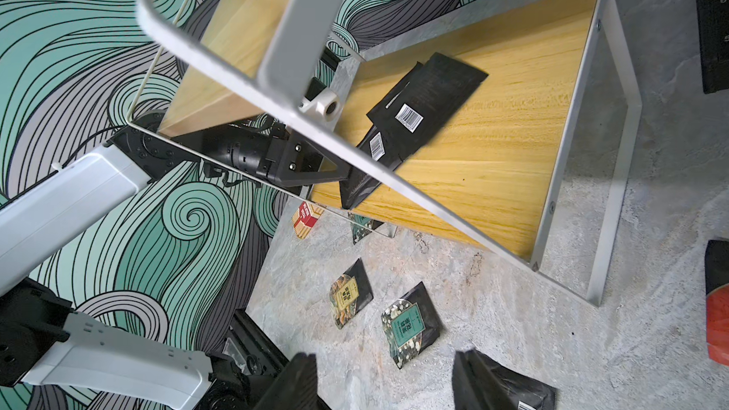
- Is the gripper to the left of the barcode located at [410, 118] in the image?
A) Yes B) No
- A
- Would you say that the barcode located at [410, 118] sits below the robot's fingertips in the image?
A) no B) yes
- A
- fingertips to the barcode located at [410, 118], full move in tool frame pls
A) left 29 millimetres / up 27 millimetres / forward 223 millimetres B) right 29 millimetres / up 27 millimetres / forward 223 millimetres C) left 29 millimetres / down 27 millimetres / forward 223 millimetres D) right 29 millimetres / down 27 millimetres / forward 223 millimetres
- B
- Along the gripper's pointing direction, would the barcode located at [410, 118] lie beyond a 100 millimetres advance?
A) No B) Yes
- B
